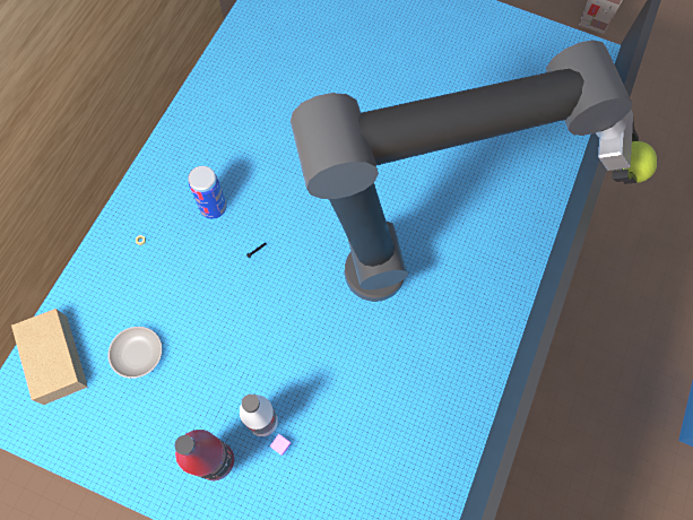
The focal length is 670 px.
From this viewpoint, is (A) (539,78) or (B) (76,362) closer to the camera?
(A) (539,78)

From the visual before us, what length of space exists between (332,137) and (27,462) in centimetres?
160.2

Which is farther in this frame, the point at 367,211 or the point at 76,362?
the point at 76,362

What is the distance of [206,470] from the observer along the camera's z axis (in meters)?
1.161

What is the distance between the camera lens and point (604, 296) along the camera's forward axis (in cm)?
220.1

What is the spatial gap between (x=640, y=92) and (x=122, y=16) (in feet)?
6.048

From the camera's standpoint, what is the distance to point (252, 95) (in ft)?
5.451

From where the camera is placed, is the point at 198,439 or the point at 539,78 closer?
the point at 539,78

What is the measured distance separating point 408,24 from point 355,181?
0.970m

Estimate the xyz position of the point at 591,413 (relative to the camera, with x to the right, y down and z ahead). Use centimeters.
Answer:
(76.1, 47.5, 206.3)

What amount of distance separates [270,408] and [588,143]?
0.992 m

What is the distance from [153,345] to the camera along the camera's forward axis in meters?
1.425

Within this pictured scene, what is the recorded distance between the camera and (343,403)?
1394 mm

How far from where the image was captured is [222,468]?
124.5 centimetres

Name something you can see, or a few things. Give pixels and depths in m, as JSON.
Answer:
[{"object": "bottle", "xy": [258, 415], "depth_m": 1.209}, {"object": "jar", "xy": [207, 192], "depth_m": 1.419}, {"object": "box", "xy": [49, 356], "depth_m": 1.357}]

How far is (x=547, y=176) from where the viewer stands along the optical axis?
1.595 m

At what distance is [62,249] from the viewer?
2.009 m

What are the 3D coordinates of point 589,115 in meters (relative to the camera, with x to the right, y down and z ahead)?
(0.381, -0.226, 1.038)
